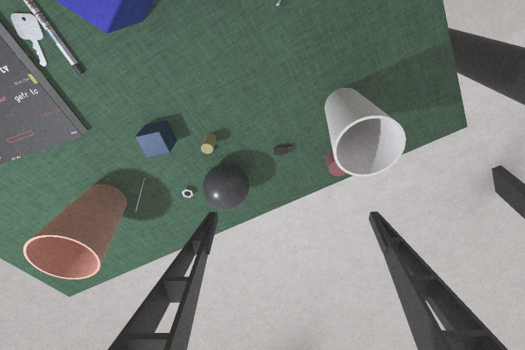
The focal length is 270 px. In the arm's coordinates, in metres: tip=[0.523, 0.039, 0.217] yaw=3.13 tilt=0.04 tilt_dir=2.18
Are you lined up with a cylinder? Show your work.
Cylinder: at (333, 165)
Spot straight below the gripper: (277, 74)
Offset right in the image: about 0.079 m
Offset up in the image: about -0.125 m
Image right, in the arm's axes = (cos(yaw), sin(yaw)) = (cos(3.13), sin(3.13)) = (-1.000, 0.012)
Image up, in the arm's axes = (-sin(yaw), cos(yaw)) = (-0.012, -1.000)
Move = offset right * image right + offset up * image up = 0.079 * (-1.000, 0.012) + (-0.125) * (-0.012, -1.000) = (-0.077, 0.126) m
Goal = tip + move = (0.523, 0.039) + (-0.077, 0.126) = (0.446, 0.165) m
Distance to move = sqrt((-0.077)^2 + 0.126^2) = 0.148 m
Lined up (within 0.02 m)? 0.148 >= 0.02, so no
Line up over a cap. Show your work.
Cap: at (208, 143)
Spot straight below the gripper: (277, 74)
Offset right in the image: about -0.092 m
Offset up in the image: about -0.084 m
Image right, in the arm's axes = (cos(yaw), sin(yaw)) = (cos(3.13), sin(3.13)) = (-1.000, 0.012)
Image up, in the arm's axes = (-sin(yaw), cos(yaw)) = (-0.012, -1.000)
Move = offset right * image right + offset up * image up = -0.092 * (-1.000, 0.012) + (-0.084) * (-0.012, -1.000) = (0.093, 0.083) m
Goal = tip + move = (0.523, 0.039) + (0.093, 0.083) = (0.616, 0.122) m
Distance to move = sqrt(0.093^2 + 0.083^2) = 0.125 m
Lined up already (within 0.02 m)? 0.125 >= 0.02, so no
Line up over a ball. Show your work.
Ball: at (226, 186)
Spot straight below the gripper: (277, 74)
Offset right in the image: about -0.069 m
Offset up in the image: about -0.132 m
Image right, in the arm's axes = (cos(yaw), sin(yaw)) = (cos(3.13), sin(3.13)) = (-1.000, 0.012)
Image up, in the arm's axes = (-sin(yaw), cos(yaw)) = (-0.012, -1.000)
Move = offset right * image right + offset up * image up = -0.069 * (-1.000, 0.012) + (-0.132) * (-0.012, -1.000) = (0.071, 0.131) m
Goal = tip + move = (0.523, 0.039) + (0.071, 0.131) = (0.594, 0.170) m
Distance to move = sqrt(0.071^2 + 0.131^2) = 0.149 m
Lined up already (within 0.02 m)? 0.149 >= 0.02, so no
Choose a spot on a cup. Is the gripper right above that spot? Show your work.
Cup: at (365, 137)
Spot straight below the gripper: (277, 74)
Offset right in the image: about 0.108 m
Offset up in the image: about -0.064 m
Image right, in the arm's axes = (cos(yaw), sin(yaw)) = (cos(3.13), sin(3.13)) = (-1.000, 0.012)
Image up, in the arm's axes = (-sin(yaw), cos(yaw)) = (-0.012, -1.000)
Move = offset right * image right + offset up * image up = 0.108 * (-1.000, 0.012) + (-0.064) * (-0.012, -1.000) = (-0.107, 0.065) m
Goal = tip + move = (0.523, 0.039) + (-0.107, 0.065) = (0.416, 0.104) m
Distance to move = sqrt((-0.107)^2 + 0.065^2) = 0.125 m
Lined up (within 0.02 m)? 0.125 >= 0.02, so no
